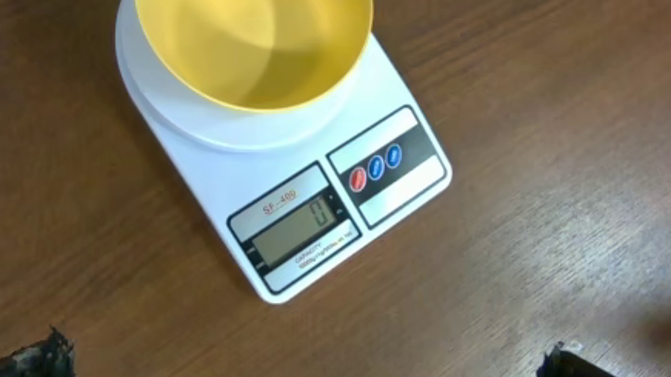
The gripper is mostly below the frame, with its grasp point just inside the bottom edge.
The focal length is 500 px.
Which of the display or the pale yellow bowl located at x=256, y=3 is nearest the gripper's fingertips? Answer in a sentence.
Of the two candidates, the display and the pale yellow bowl, the one nearest the TCP is the display.
